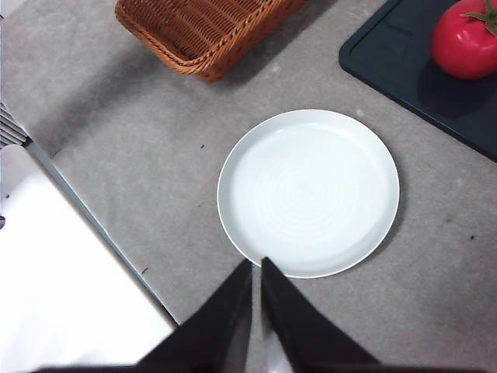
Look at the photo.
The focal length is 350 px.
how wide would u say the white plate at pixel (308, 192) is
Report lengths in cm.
Just about 18.6cm.
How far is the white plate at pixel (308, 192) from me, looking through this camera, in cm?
Looks like 37.3cm.
